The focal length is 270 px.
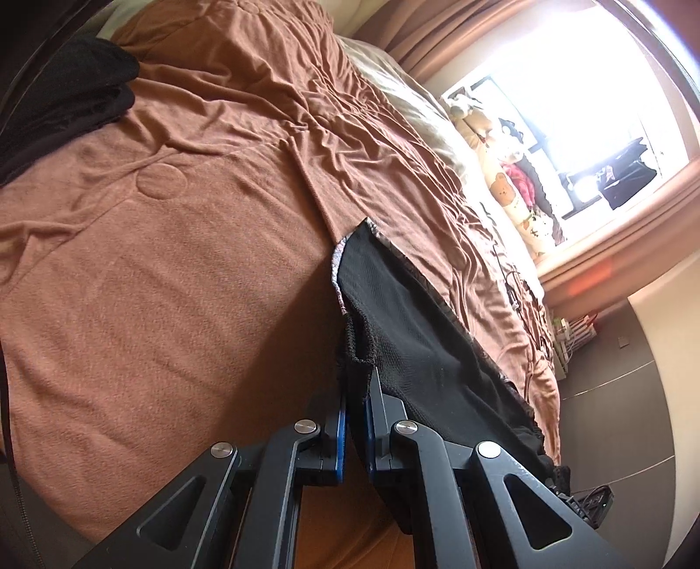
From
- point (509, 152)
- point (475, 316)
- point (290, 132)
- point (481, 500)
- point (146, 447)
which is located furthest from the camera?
point (509, 152)

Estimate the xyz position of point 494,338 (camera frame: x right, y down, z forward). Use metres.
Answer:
(0.321, 0.078, 0.540)

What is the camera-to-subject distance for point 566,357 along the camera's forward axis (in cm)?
141.4

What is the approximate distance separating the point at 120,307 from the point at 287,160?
284mm

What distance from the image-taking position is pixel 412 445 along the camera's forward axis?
0.069 metres

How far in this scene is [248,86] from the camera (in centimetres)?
30.0

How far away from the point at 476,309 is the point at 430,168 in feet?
1.505

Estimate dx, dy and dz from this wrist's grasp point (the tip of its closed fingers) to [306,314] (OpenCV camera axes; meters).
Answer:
(-0.041, -0.024, 0.115)

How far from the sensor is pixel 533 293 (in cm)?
88.1

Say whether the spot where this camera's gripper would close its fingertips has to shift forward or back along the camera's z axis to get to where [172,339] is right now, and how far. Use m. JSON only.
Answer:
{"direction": "forward", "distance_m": 0.027}

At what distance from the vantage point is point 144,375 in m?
0.134

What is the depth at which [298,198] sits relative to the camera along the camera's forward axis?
0.307 metres

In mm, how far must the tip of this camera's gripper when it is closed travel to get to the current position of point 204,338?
116

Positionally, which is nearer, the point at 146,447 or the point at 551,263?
the point at 146,447

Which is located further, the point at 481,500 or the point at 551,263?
the point at 551,263

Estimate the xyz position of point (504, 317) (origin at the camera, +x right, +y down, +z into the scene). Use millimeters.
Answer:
(376, 35, 584)

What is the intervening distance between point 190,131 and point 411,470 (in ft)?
1.203

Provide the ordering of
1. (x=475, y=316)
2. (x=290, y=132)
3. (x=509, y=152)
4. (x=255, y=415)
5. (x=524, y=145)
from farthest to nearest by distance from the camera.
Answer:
(x=524, y=145), (x=509, y=152), (x=475, y=316), (x=290, y=132), (x=255, y=415)

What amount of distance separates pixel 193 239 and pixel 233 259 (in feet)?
0.136

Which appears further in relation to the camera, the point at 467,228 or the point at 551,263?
the point at 551,263

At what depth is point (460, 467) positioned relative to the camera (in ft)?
0.201

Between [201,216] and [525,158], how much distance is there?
1.873m

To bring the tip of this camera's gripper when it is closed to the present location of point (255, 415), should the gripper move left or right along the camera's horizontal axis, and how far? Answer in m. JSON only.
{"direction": "left", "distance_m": 0.069}

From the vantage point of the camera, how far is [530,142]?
5.294ft

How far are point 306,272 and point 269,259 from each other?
4.1 centimetres

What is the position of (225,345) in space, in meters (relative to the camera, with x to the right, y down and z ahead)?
(-0.094, 0.031, 0.184)

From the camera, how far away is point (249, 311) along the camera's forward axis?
0.685 ft
